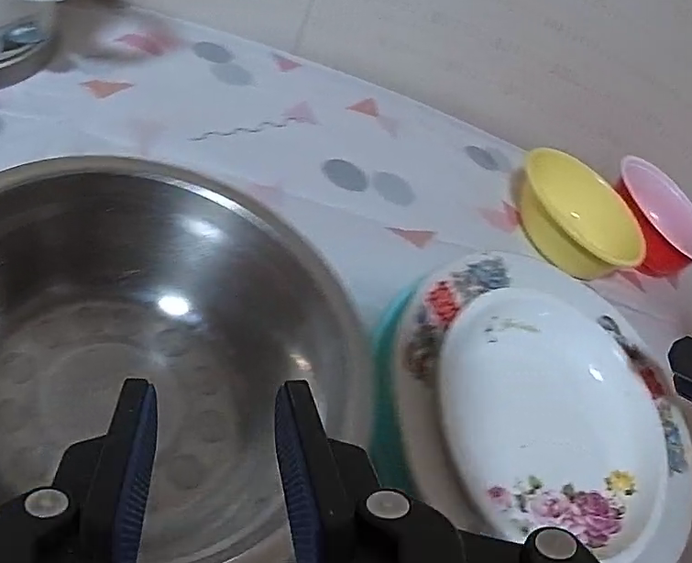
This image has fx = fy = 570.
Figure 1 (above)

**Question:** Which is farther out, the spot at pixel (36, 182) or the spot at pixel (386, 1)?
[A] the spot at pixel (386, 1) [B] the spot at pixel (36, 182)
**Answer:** [A] the spot at pixel (386, 1)

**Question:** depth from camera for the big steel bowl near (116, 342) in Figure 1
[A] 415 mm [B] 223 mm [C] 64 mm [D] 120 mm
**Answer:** [B] 223 mm

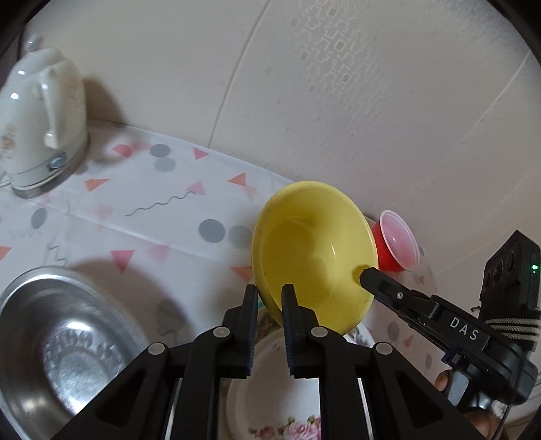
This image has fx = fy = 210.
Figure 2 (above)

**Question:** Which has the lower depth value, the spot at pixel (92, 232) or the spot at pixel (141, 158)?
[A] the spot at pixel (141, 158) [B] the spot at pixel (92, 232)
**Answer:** [B] the spot at pixel (92, 232)

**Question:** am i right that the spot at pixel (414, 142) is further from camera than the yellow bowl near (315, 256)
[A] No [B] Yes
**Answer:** [B] Yes

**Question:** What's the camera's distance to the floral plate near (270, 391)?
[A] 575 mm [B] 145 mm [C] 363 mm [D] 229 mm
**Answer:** [B] 145 mm

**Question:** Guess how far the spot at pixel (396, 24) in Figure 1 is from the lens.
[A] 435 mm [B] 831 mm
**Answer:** [A] 435 mm

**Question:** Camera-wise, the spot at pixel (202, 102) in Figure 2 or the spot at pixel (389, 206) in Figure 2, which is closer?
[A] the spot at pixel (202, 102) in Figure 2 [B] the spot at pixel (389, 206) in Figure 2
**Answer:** [A] the spot at pixel (202, 102) in Figure 2

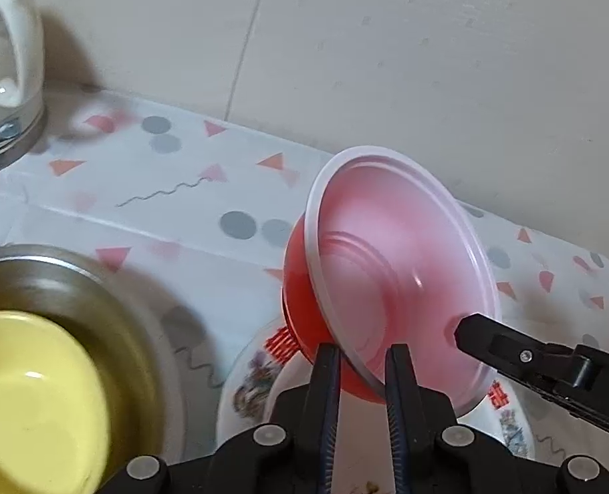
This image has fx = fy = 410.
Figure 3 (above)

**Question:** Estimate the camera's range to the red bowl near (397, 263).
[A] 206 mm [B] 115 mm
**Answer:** [A] 206 mm

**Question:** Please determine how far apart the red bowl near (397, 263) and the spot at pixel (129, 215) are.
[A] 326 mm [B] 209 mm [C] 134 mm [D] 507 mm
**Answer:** [B] 209 mm

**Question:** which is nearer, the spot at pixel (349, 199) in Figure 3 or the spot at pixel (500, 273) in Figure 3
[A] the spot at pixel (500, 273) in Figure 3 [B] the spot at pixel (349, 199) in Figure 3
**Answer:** [B] the spot at pixel (349, 199) in Figure 3

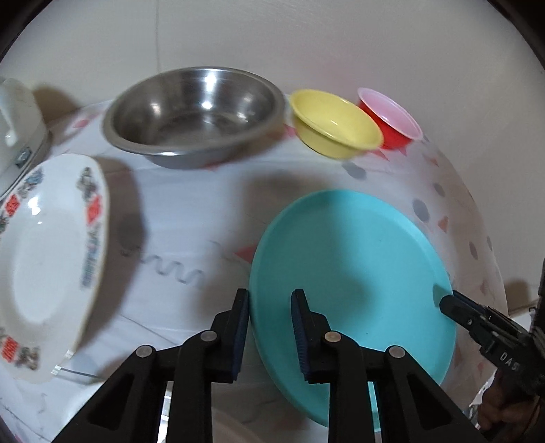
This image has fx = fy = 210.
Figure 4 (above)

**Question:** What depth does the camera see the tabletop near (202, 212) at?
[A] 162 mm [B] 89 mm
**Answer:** [A] 162 mm

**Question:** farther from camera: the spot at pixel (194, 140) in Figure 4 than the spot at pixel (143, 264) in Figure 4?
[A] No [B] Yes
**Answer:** [B] Yes

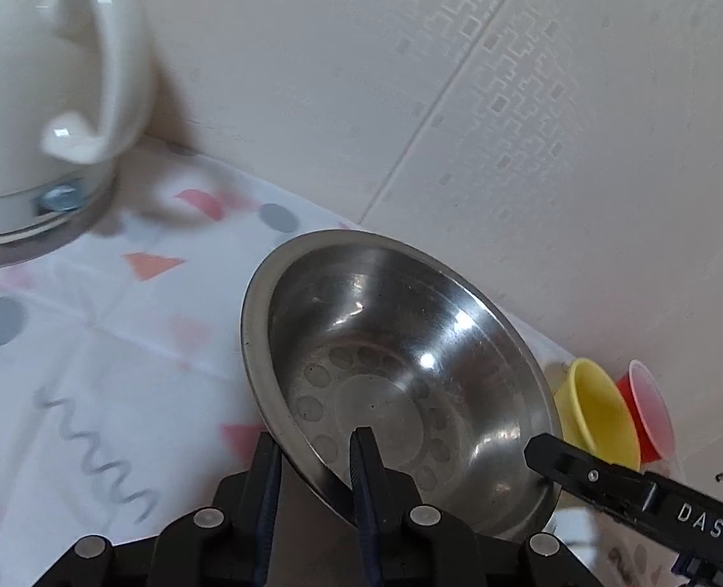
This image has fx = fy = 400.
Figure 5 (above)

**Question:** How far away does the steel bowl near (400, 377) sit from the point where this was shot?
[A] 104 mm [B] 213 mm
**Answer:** [B] 213 mm

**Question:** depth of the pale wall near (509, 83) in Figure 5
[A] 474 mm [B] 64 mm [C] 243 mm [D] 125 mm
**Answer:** [C] 243 mm

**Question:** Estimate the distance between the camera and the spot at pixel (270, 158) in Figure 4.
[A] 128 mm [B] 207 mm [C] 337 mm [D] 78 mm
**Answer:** [B] 207 mm

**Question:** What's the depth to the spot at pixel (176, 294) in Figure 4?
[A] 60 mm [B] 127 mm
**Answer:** [B] 127 mm

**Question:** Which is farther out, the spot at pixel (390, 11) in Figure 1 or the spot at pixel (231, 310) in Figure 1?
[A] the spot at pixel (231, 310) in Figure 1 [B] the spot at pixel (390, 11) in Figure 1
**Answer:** [B] the spot at pixel (390, 11) in Figure 1

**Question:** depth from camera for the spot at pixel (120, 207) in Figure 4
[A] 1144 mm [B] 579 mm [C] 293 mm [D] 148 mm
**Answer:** [D] 148 mm

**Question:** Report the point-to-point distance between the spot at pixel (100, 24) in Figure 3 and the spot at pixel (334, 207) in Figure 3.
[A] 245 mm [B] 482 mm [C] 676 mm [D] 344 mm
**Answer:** [D] 344 mm

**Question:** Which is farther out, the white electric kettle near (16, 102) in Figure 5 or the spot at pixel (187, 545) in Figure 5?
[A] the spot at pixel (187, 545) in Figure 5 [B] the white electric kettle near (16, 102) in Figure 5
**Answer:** [B] the white electric kettle near (16, 102) in Figure 5

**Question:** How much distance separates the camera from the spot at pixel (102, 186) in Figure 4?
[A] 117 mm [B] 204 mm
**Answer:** [A] 117 mm

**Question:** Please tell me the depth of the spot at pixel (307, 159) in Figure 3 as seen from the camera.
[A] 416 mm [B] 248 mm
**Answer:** [A] 416 mm

